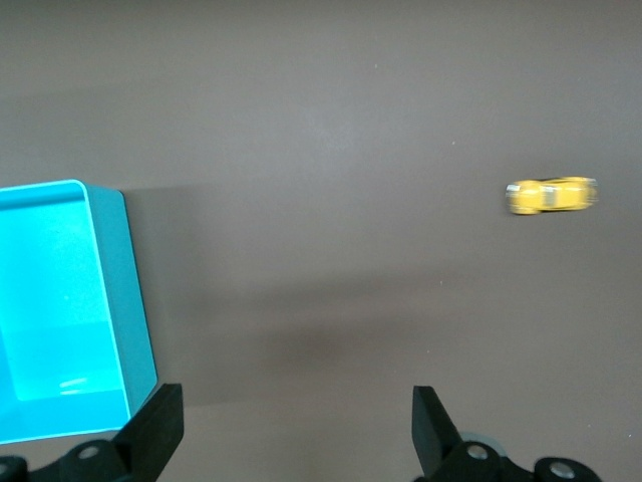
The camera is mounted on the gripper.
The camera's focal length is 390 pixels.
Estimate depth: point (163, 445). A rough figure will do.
13 cm or so.

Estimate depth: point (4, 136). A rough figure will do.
55 cm or so.

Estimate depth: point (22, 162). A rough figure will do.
55 cm or so.

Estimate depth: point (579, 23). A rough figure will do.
52 cm or so.

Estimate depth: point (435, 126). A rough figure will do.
54 cm or so.

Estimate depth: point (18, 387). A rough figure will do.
59 cm or so.

